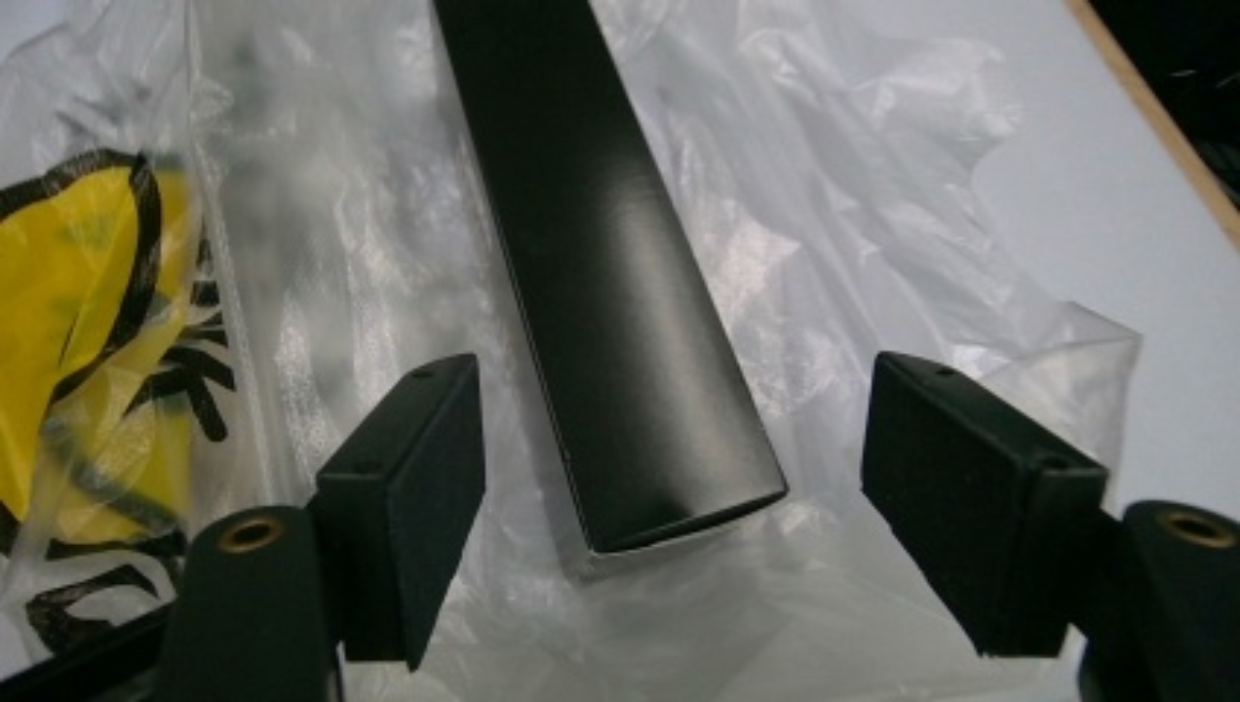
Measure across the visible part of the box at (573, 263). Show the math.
True span: about 4.7 cm
Endpoints: (512, 282), (683, 232)
Span in pixels = sqrt((683 - 512)^2 + (282 - 232)^2) = 178 px
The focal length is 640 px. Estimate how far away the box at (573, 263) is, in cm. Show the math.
Distance from the camera = focal length * true span / span in pixels = 640 * 4.7 / 178 = 16.9 cm
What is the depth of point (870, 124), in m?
0.23
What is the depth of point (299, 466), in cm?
15.5
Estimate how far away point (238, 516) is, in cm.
6.6
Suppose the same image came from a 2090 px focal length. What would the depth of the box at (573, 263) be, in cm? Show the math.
Distance from the camera = focal length * true span / span in pixels = 2090 * 4.7 / 178 = 55.2 cm
